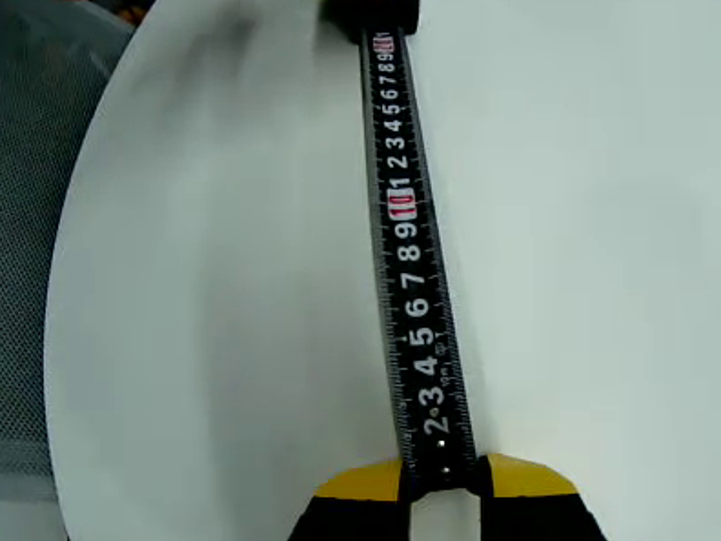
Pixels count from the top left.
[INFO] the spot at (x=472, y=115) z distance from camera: 6.3 in
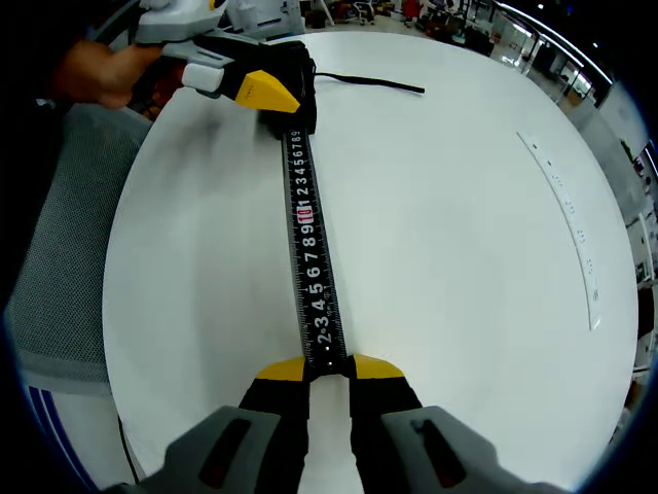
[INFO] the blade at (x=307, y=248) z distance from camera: 5.0 in
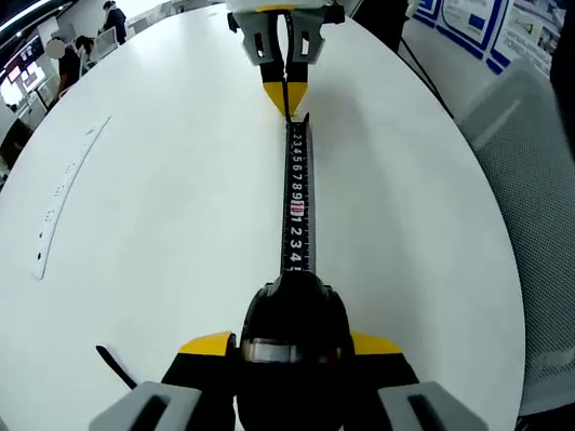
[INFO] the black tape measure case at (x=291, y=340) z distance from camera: 2.7 in
